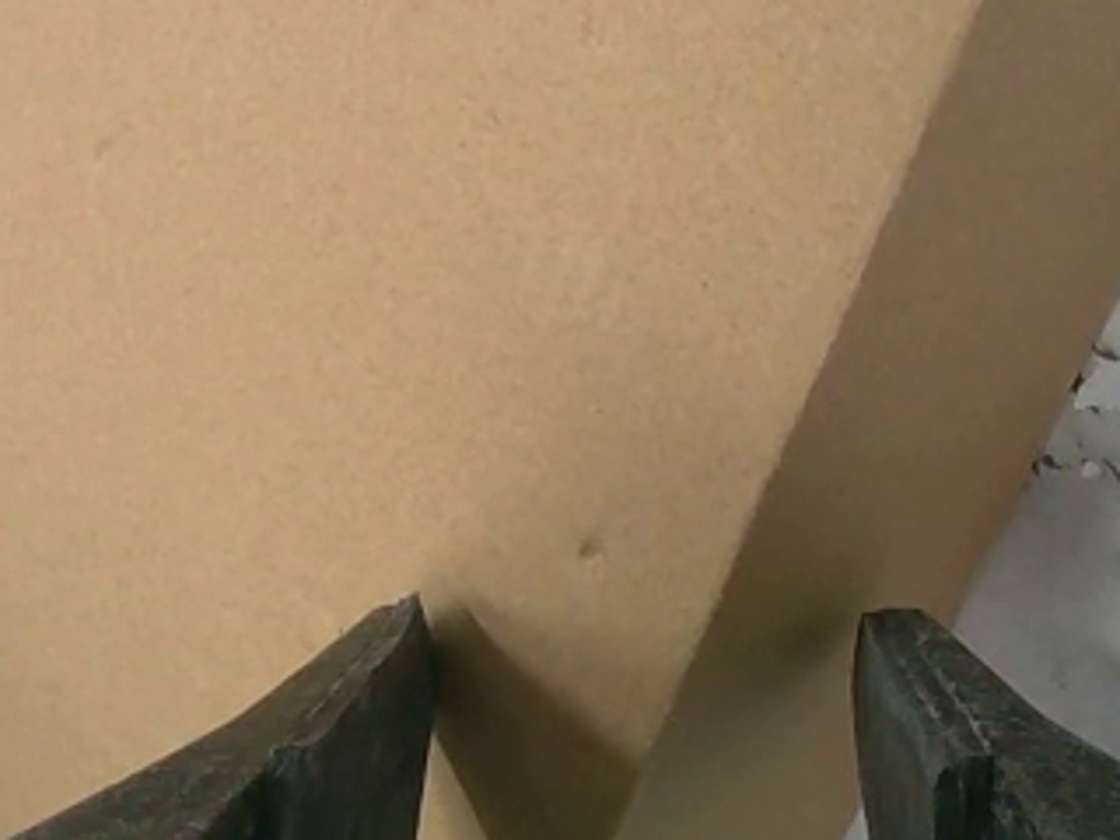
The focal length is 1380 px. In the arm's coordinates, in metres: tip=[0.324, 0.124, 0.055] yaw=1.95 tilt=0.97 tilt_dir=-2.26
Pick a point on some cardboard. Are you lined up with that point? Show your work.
Cardboard: pixel (530, 124)
Going straight down, the gripper lands at: (647, 630)
Offset right in the picture ~ -0.003 m
Offset up in the picture ~ 0.052 m
Picture right, in the arm's axes = (cos(yaw), sin(yaw)) = (cos(1.95), sin(1.95)) = (-0.370, 0.929)
Picture up, in the arm's axes = (-sin(yaw), cos(yaw)) = (-0.929, -0.370)
Move = offset right * picture right + offset up * picture up = -0.003 * (-0.370, 0.929) + 0.052 * (-0.929, -0.370) = (-0.047, -0.022) m
New position = tip + move = (0.324, 0.124) + (-0.047, -0.022) = (0.277, 0.102) m
Distance to move = sqrt((-0.047)**2 + (-0.022)**2) = 0.052 m
Lined up (within 0.02 m)? 0.052 >= 0.02, so no
